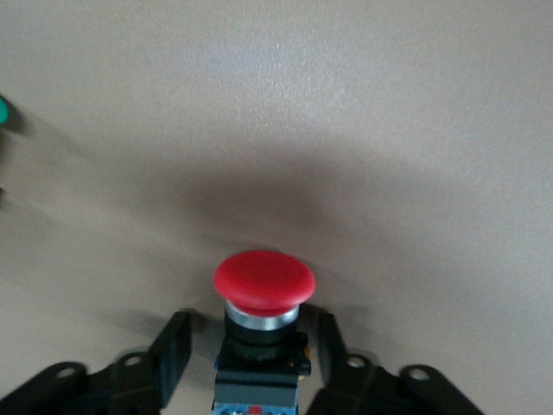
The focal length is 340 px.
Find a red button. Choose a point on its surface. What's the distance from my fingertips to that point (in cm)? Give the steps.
Where the fingertips would meet: pixel (256, 330), depth: about 16.4 cm
Red button: pixel (265, 283), depth: about 12.4 cm
Ahead = object depth - fingertip depth = 12.4 - 16.4 = -4.0 cm
Right of the fingertips: about 0.6 cm
Down from the fingertips: about -3.2 cm
Straight-line distance = sqrt(ahead^2 + right^2 + down^2) = sqrt((-4.0)^2 + 0.6^2 + (-3.2)^2) = 5.2 cm
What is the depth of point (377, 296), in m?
0.147
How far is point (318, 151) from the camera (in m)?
0.134
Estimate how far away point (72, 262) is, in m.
0.151
